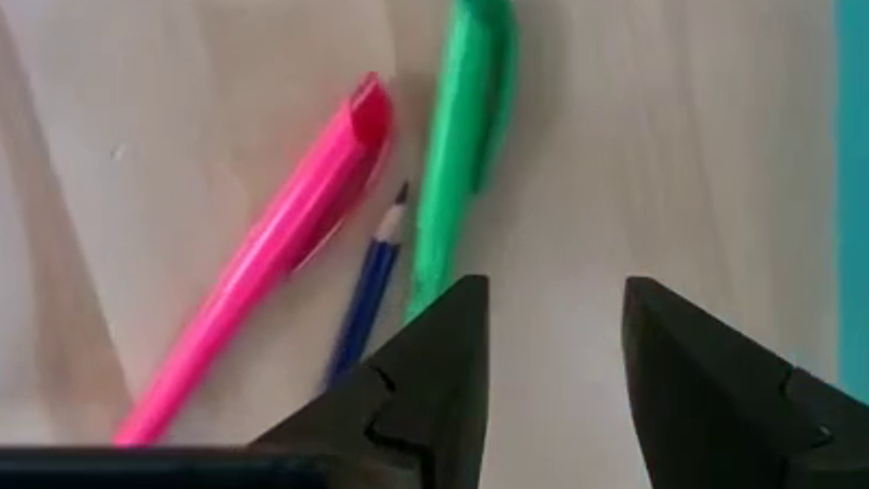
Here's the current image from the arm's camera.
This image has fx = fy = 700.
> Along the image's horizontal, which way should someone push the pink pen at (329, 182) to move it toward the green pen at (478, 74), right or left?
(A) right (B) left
A
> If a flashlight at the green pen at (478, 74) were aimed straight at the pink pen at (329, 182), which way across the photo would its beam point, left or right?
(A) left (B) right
A
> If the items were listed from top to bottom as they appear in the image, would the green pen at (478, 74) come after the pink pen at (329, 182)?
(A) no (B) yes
A
